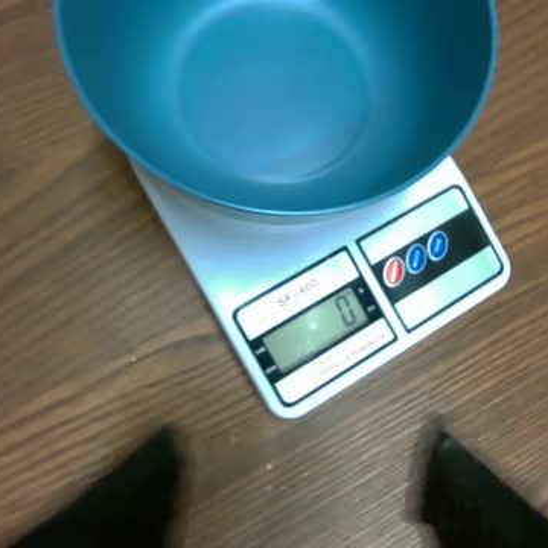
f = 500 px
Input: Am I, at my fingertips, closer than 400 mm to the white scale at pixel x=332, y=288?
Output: yes
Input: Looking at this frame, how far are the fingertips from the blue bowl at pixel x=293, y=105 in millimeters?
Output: 190
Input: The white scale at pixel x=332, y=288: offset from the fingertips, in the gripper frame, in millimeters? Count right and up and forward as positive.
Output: (12, -44, 151)
